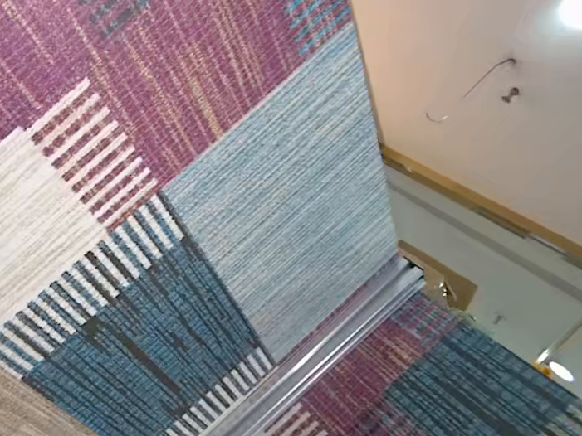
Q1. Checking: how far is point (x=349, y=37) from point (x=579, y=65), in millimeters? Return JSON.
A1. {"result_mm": 1700}

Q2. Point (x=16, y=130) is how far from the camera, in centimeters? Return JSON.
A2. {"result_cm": 36.5}

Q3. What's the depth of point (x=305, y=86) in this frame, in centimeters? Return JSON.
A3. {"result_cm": 54.4}

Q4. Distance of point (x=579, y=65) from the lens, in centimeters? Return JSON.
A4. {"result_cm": 206.3}

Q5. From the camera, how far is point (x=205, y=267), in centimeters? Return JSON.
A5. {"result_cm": 59.2}

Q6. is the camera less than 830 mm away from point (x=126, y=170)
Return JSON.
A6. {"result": true}

